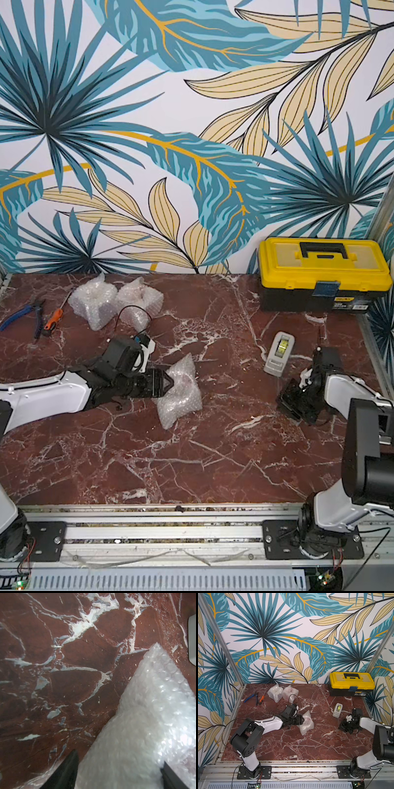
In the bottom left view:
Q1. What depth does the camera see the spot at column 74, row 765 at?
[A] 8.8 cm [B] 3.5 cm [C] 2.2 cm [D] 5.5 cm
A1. A

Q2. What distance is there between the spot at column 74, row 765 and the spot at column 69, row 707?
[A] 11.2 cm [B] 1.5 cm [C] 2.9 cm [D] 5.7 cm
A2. D

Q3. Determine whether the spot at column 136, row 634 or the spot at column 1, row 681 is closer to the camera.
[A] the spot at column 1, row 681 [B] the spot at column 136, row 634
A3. A

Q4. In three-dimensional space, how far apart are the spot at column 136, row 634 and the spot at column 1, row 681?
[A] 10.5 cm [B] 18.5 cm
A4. B

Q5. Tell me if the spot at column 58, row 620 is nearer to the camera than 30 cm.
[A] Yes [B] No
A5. A

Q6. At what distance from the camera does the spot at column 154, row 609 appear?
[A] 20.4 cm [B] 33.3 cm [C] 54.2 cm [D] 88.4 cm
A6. A

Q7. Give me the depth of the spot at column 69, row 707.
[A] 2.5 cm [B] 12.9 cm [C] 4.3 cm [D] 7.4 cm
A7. B

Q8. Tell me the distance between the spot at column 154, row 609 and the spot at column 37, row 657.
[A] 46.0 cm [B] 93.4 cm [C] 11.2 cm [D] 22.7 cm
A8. D

